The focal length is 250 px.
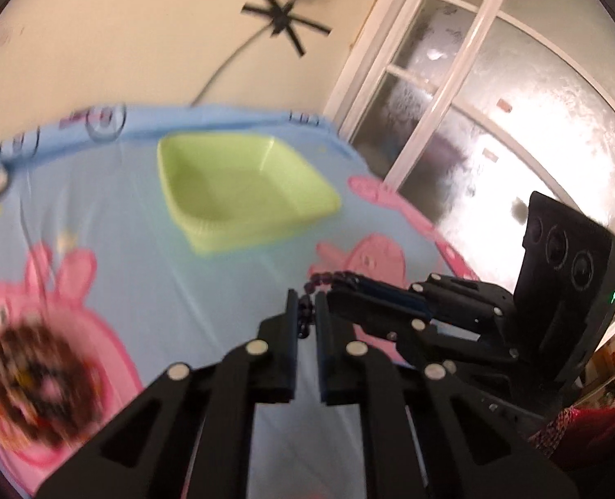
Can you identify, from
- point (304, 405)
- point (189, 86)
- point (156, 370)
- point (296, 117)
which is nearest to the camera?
point (156, 370)

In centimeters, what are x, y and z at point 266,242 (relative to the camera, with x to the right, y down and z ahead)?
(-4.0, -0.7, 24.5)

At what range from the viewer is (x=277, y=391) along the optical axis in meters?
0.068

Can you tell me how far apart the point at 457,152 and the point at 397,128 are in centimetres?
17.1

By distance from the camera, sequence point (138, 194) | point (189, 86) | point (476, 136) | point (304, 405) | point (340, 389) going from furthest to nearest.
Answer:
point (476, 136) → point (189, 86) → point (138, 194) → point (304, 405) → point (340, 389)

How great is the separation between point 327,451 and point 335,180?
384 mm

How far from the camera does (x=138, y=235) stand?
199 mm

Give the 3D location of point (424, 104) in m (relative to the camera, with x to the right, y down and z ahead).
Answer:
(0.282, -0.342, 0.483)

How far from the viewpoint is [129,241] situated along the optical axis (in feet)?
0.624

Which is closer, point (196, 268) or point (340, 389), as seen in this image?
point (340, 389)

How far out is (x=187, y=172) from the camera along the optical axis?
277 mm

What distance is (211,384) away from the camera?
2.58 inches

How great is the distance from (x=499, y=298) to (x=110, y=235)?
31.8 centimetres

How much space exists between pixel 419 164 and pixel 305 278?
45.1 centimetres

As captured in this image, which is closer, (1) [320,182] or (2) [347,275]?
(2) [347,275]

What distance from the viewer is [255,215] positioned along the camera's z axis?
0.278 meters

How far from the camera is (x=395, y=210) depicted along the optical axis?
42.3 centimetres

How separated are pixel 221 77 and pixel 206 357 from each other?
449mm

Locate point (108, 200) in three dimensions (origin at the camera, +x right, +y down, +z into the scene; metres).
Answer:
(-0.215, -0.051, 0.207)

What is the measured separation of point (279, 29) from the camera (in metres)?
0.348

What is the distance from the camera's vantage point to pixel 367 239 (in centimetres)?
33.3

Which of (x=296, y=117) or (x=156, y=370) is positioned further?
(x=296, y=117)

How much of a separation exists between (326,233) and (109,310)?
24.6 centimetres
